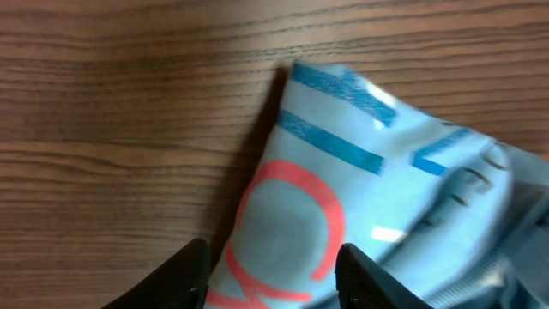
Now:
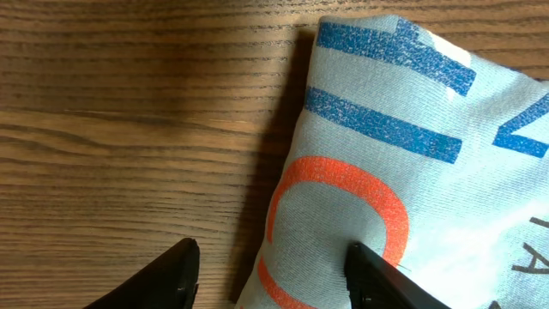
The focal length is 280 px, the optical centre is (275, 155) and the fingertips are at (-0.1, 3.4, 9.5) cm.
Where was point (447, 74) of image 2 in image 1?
[377, 110]
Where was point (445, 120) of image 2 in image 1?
[374, 143]
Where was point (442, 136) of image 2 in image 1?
[371, 155]
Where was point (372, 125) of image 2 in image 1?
[322, 141]
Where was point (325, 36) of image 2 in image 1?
[296, 73]
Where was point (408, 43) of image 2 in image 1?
[349, 85]
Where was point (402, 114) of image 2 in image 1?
[344, 135]
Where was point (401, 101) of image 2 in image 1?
[342, 126]
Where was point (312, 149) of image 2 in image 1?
[279, 155]
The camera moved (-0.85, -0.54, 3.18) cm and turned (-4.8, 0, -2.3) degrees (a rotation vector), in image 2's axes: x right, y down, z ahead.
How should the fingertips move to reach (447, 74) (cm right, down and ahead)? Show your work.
Same point in image 1: (377, 110)
Lens distortion: small
With the camera's turn undone = (377, 110) rotated by (4.8, 0, 2.3) degrees = (381, 90)
Shift in x = 381 - 447 = -66 px
Pixels from centre = 381 - 275 = 106 px
Depth = (focal length · move right - pixels from centre · move ahead) / shift = (280 · (-0.85) - 106 · 3.18) / (-66) = (-238 - 337.08) / (-66) = -575.08 / (-66) = 8.7 cm
Right of the camera = (x - centre x) · depth / focal length = (447 - 275) · 8.7 / 280 = 5.3 cm
Down from the camera = (y - centre y) · depth / focal length = (74 - 155) · 8.7 / 280 = -2.5 cm
Offset = (right, down, depth) - fingertips = (5.3, -2.5, 8.7) - (-0.1, 3.4, 9.5) = (5.4, -5.9, -0.8) cm
Would the fingertips close on that exact spot? no
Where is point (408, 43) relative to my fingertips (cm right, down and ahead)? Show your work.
Same point in image 1: (349, 85)
Lens distortion: small
With the camera's turn undone = (349, 85) rotated by (4.8, 0, 2.3) degrees = (354, 63)
Shift in x = 354 - 408 = -54 px
Pixels from centre = 354 - 275 = 79 px
Depth = (focal length · move right - pixels from centre · move ahead) / shift = (280 · (-0.85) - 79 · 3.18) / (-54) = (-238 - 251.22) / (-54) = -489.22 / (-54) = 9.1 cm
Right of the camera = (x - centre x) · depth / focal length = (408 - 275) · 9.1 / 280 = 4.3 cm
Down from the camera = (y - centre y) · depth / focal length = (43 - 155) · 9.1 / 280 = -3.6 cm
Offset = (right, down, depth) - fingertips = (4.3, -3.6, 9.1) - (-0.1, 3.4, 9.5) = (4.4, -7.0, -0.4) cm
Would the fingertips close on that exact spot? no
